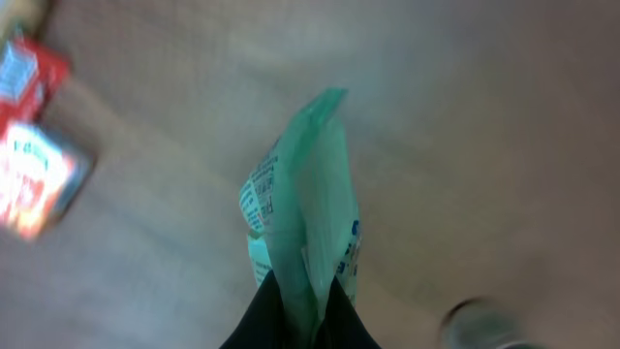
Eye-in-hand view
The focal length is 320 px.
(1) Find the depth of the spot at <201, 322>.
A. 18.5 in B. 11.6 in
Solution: B. 11.6 in
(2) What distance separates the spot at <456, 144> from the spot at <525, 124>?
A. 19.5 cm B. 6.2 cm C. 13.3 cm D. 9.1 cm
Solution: B. 6.2 cm
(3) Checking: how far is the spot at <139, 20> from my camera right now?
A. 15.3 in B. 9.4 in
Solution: B. 9.4 in
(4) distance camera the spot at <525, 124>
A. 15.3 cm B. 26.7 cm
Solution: B. 26.7 cm
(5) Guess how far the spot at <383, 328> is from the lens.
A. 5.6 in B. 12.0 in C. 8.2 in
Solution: B. 12.0 in
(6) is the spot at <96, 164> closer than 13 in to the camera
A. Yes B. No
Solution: A. Yes
